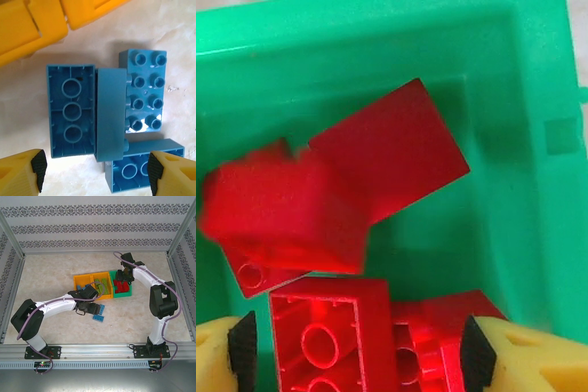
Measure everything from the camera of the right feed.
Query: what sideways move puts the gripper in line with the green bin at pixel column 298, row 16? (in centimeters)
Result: 1.2 cm left
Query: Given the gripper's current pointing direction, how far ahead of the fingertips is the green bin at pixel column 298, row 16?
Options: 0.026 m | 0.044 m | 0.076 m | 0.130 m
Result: 0.026 m
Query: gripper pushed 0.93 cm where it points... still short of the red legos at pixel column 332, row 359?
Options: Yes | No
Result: Yes
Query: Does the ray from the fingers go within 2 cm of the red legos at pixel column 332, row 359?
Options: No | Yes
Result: No
